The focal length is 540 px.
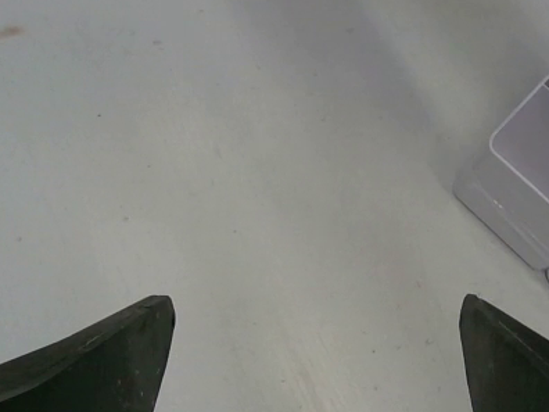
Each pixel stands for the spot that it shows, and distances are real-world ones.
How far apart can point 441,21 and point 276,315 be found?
29.0 cm

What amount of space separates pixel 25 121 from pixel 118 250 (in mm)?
116

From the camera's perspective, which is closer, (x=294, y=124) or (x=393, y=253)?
(x=393, y=253)

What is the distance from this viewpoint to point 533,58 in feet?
1.49

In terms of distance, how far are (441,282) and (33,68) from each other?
0.33 meters

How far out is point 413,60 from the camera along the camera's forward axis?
0.45m

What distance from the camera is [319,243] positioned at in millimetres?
377

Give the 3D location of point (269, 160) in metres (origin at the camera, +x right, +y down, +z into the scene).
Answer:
(-0.003, -0.032, 0.400)

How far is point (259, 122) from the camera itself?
16.21 inches

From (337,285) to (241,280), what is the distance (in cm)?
6.4

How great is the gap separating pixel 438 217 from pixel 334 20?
186mm

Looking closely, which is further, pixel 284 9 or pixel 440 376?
pixel 284 9

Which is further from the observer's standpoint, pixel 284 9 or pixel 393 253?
pixel 284 9

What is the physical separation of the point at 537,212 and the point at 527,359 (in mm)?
271

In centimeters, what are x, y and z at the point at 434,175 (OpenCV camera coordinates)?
(12.1, -2.3, 40.3)

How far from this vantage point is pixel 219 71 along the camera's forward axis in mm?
428

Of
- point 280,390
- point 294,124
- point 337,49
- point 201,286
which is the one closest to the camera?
point 280,390

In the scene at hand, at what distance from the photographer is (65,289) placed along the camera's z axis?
0.35 meters

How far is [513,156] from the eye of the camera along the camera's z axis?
1.171 feet

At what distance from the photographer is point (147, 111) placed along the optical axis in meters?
0.41

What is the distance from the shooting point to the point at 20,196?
37.9 cm

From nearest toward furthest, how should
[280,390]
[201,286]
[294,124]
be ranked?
[280,390]
[201,286]
[294,124]

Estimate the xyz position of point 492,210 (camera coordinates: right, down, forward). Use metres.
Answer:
(0.154, 0.003, 0.369)
